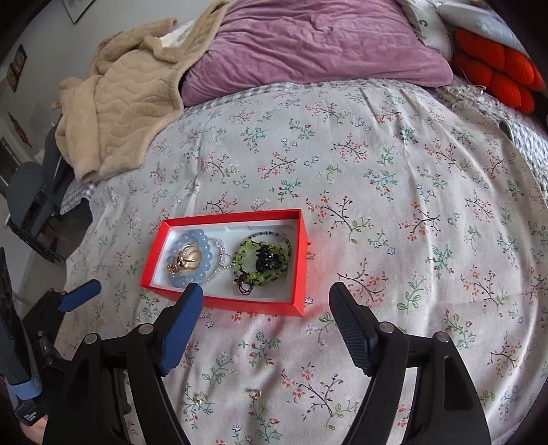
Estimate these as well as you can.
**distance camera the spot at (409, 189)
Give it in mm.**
Close to 223 mm.

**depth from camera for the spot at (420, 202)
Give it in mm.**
208 mm, roughly.

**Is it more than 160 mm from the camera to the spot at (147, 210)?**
Yep

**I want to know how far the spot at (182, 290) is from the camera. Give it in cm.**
About 19.2 cm from the camera.

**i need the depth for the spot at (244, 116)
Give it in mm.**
It's about 366 mm away.

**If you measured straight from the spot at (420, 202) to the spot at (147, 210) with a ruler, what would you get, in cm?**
Close to 44.3 cm.

